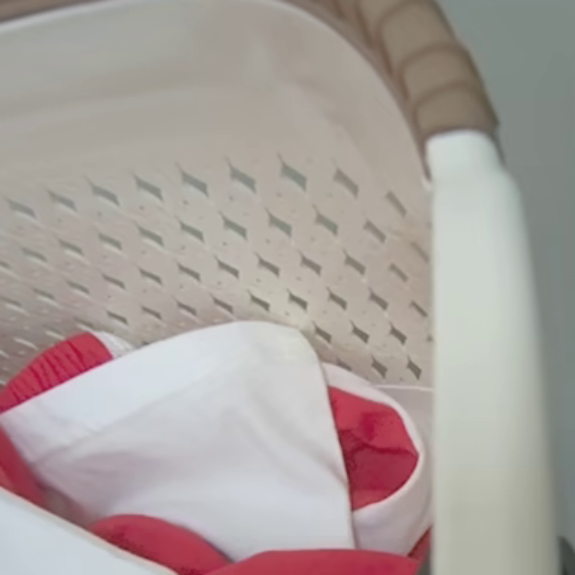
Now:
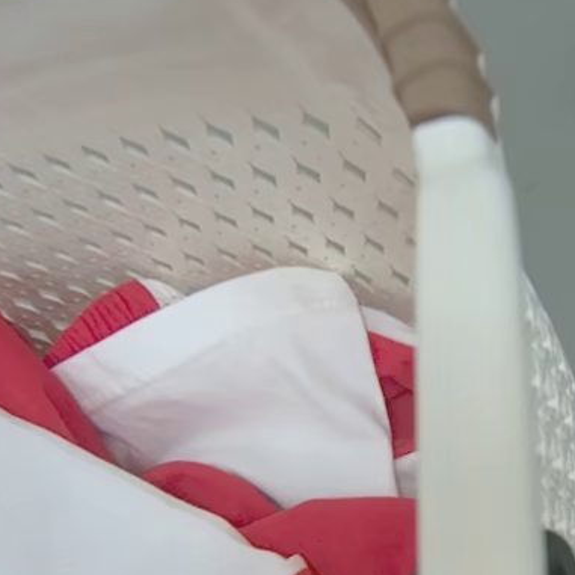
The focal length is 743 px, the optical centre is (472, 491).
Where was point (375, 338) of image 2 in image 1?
[334, 392]
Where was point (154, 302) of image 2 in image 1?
[107, 353]
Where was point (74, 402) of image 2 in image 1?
[16, 452]
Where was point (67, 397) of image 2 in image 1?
[8, 447]
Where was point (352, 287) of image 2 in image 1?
[312, 343]
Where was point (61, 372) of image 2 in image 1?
[3, 421]
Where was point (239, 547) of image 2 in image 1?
out of view
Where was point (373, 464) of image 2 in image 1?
[331, 516]
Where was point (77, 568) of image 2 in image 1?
out of view
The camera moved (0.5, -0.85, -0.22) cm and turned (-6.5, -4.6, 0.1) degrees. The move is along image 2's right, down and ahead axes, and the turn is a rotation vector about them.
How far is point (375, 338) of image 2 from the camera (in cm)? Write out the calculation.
Match in image 1: (334, 392)
Lens distortion: small
Corrected for the turn = (334, 392) rotated by (6.5, 4.6, -0.1) degrees = (392, 306)
Shift in y = 306 - 338 = -32 px
Pixels from centre = 306 - 491 = -185 px
Depth = (focal length * move down - pixels from centre * move ahead) / shift = (743 * (-0.85) - (-185) * (-0.22)) / (-32) = (-631.55 - 40.7) / (-32) = -672.25 / (-32) = 21.0 cm
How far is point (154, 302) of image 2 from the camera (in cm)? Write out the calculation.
Match in image 1: (107, 353)
Lens distortion: small
Corrected for the turn = (107, 353) rotated by (6.5, 4.6, -0.1) degrees = (169, 271)
Shift in y = 271 - 302 = -31 px
Pixels from centre = 271 - 491 = -220 px
Depth = (focal length * move down - pixels from centre * move ahead) / shift = (743 * (-0.85) - (-220) * (-0.22)) / (-31) = (-631.55 - 48.4) / (-31) = -679.95 / (-31) = 21.9 cm
